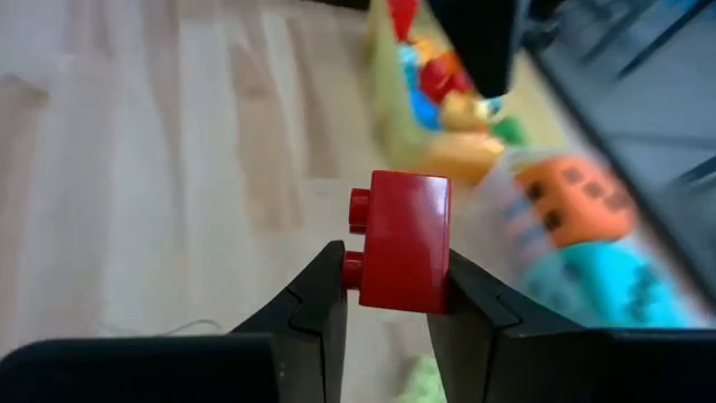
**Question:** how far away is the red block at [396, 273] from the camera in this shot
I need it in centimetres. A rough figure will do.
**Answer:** approximately 8 cm

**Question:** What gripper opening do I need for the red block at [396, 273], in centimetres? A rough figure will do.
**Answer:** approximately 2 cm

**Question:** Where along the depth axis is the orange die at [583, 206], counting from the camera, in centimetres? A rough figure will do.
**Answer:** approximately 29 cm

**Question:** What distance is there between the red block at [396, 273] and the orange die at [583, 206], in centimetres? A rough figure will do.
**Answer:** approximately 27 cm

